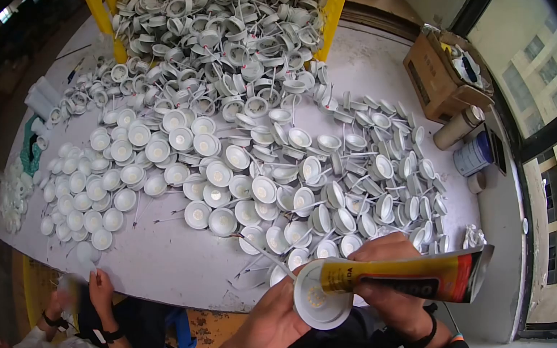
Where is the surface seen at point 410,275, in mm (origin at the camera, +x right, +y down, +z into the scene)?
(91, 67, 119)

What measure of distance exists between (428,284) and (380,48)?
1.159 m

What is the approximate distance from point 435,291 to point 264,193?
46.7cm

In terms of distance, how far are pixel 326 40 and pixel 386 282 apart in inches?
29.36

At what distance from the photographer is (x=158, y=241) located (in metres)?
0.516

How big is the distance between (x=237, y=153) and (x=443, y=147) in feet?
2.622

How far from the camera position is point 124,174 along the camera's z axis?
510 mm

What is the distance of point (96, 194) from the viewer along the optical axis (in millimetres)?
494

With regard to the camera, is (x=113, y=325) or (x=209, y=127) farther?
(x=209, y=127)

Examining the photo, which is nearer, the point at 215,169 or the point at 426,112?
the point at 215,169

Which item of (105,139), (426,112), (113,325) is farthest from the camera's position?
(426,112)

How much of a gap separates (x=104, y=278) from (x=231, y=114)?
23.53 inches

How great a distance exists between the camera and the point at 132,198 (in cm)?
53.0

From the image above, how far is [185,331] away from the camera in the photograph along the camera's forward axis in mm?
853

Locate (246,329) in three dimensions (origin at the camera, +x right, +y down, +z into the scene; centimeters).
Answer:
(-3.1, 16.4, 19.1)

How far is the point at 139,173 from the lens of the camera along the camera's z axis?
1.771 ft

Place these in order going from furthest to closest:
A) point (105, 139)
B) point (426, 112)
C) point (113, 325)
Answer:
point (426, 112)
point (105, 139)
point (113, 325)

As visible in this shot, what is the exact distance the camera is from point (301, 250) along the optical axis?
1.717ft

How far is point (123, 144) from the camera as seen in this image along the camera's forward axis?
556 millimetres

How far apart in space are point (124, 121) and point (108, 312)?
1.984 ft

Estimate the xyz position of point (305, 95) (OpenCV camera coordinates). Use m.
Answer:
(0.096, -0.272, 0.735)

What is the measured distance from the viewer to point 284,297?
7.15 inches
